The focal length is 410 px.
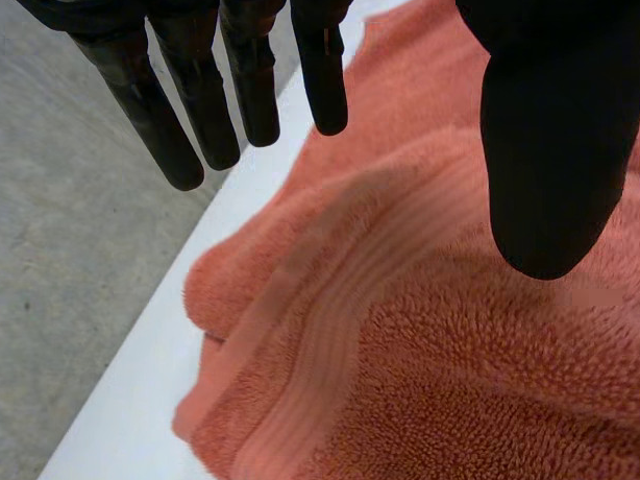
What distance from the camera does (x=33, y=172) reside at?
0.416 metres

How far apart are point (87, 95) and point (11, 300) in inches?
9.06

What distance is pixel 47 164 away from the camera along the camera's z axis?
1.392 ft

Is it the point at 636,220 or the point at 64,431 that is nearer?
the point at 636,220

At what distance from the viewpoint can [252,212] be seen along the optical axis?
41.0cm

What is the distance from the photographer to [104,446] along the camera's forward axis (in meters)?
0.342

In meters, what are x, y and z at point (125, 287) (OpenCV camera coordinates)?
(-0.222, 0.054, 0.466)

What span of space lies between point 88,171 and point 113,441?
0.281 m

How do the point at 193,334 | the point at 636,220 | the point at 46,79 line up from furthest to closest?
1. the point at 46,79
2. the point at 193,334
3. the point at 636,220

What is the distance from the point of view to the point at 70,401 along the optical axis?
422mm

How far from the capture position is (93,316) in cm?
44.2

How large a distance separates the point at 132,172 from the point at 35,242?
0.414 ft

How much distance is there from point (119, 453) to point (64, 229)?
240 mm

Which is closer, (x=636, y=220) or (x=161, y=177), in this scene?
(x=636, y=220)

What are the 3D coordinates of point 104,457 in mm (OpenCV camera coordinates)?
(-175, 177, 329)

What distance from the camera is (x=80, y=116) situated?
44.9 centimetres

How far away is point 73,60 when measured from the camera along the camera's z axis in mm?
447
